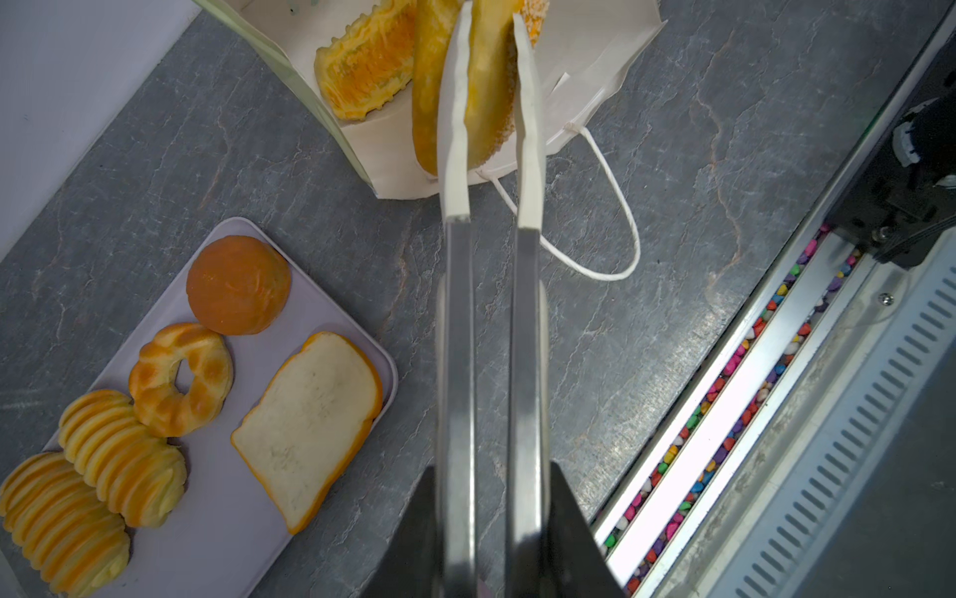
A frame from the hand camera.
Looking at the picture, what's the actual width of the bread near (300, 434)?
A. 8.4 cm
B. 5.0 cm
C. 14.2 cm
D. 3.0 cm
C.

What's the 3D distance the lilac plastic tray near (217, 544) to the bread near (300, 434)?
A. 28.2 cm
B. 14.1 cm
C. 7.1 cm
D. 56.3 cm
B.

